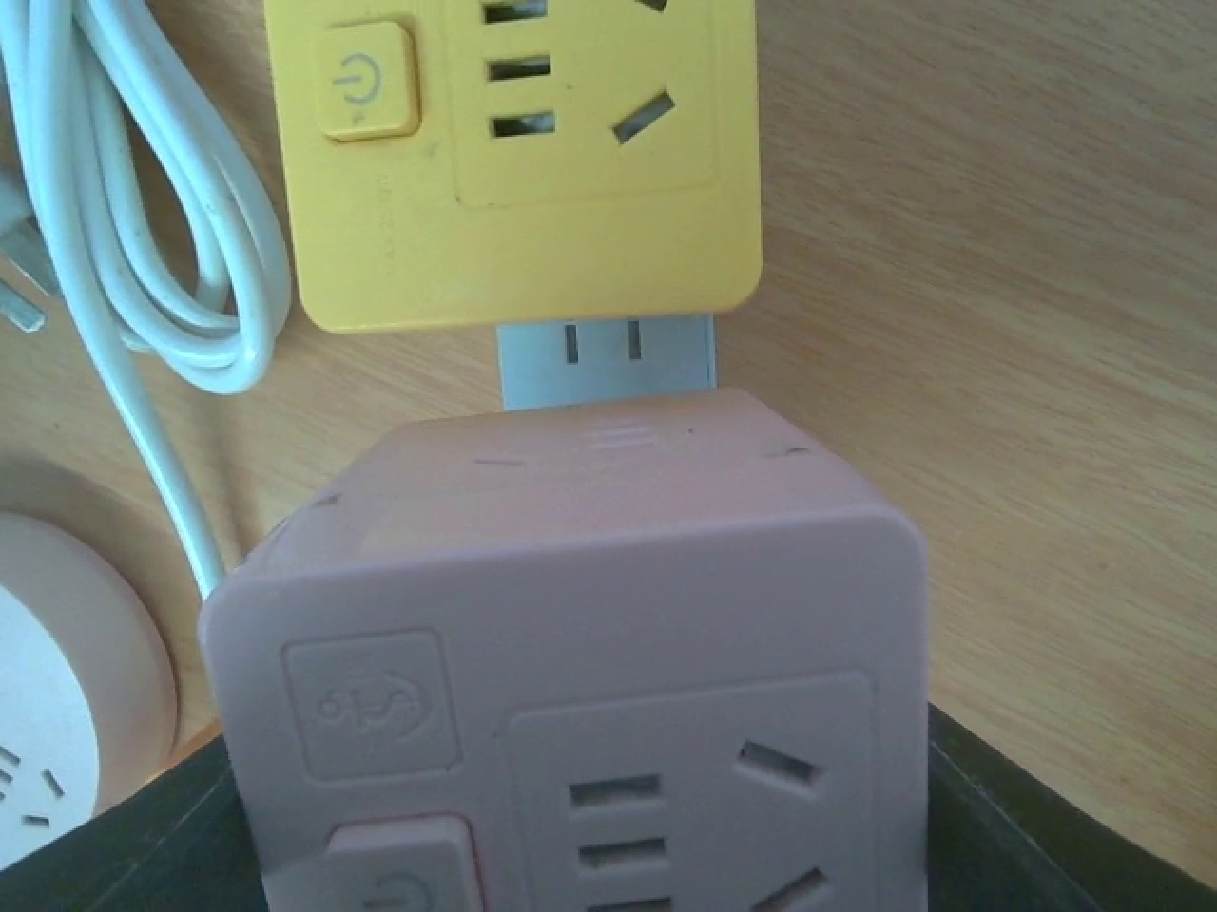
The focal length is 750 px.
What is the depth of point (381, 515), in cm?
6.9
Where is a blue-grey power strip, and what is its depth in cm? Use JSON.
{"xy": [605, 356], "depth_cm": 15.0}
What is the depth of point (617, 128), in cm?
8.6
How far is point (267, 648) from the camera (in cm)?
5.9
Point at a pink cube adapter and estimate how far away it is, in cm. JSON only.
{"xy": [571, 646], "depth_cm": 5.9}
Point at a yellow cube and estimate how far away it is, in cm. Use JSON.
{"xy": [504, 152], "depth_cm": 8.8}
